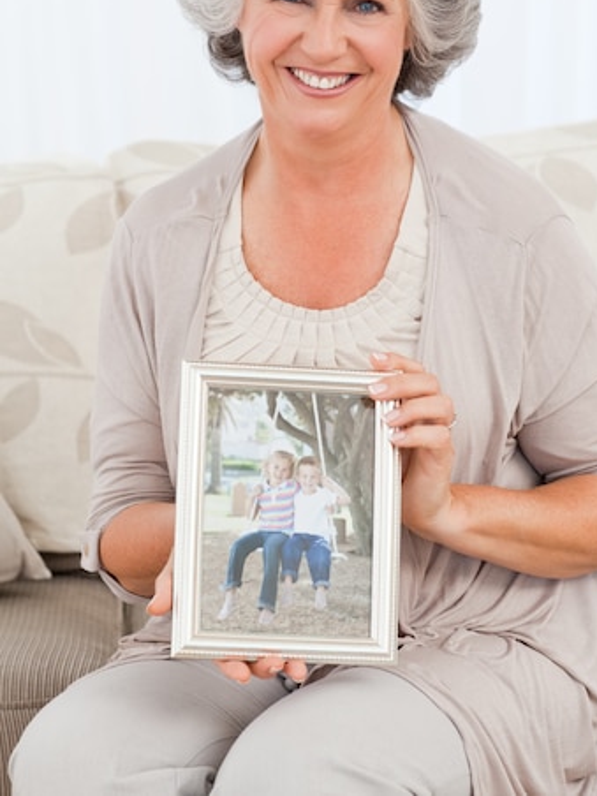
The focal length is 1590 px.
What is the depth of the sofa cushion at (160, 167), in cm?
241.2
